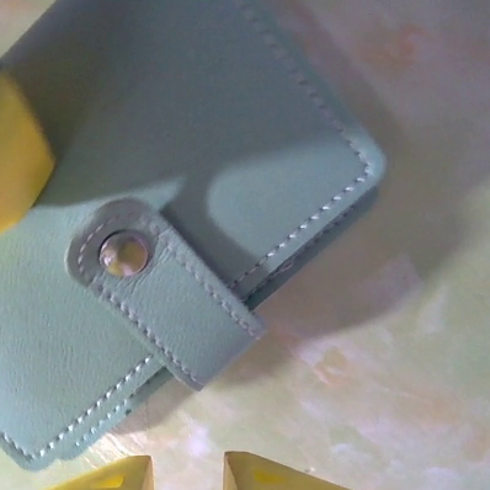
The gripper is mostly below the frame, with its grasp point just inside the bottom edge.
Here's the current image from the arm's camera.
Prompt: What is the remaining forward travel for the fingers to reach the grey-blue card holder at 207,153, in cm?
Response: The grey-blue card holder at 207,153 is 3.2 cm ahead.

